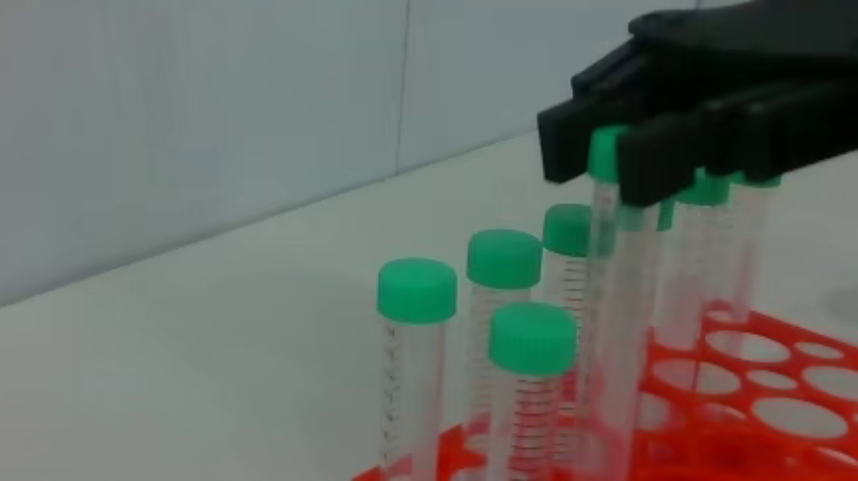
(1) need width of the green cap located at (x=532, y=335)
Solution: 2.0 centimeters wide.
(2) I want to know how far the green cap located at (x=532, y=335) is from the camera.
Solution: Roughly 28.9 centimeters.
